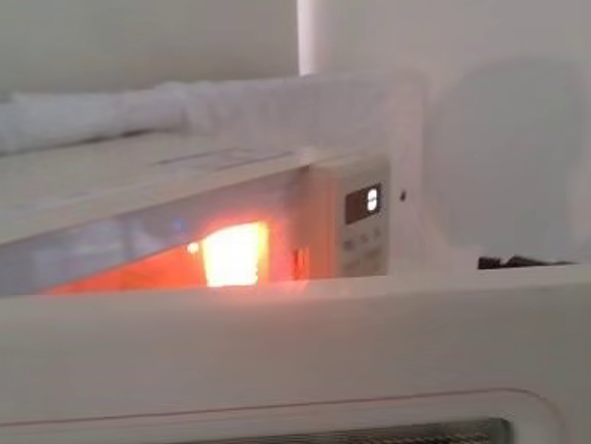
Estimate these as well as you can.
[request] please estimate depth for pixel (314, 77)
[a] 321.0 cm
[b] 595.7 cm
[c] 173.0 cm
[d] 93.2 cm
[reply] [d]
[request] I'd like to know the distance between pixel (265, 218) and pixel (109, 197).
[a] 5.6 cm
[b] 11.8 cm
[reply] [b]
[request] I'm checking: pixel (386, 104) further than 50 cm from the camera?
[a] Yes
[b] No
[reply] [a]
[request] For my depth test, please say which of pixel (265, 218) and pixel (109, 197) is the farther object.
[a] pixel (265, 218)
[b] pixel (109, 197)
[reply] [a]
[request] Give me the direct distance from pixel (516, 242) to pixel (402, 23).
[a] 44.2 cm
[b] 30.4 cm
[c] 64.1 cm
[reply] [a]
